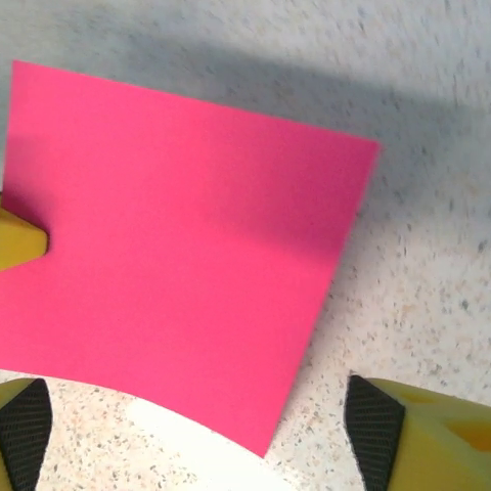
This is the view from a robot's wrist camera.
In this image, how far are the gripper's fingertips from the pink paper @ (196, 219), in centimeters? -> 13.1 centimetres
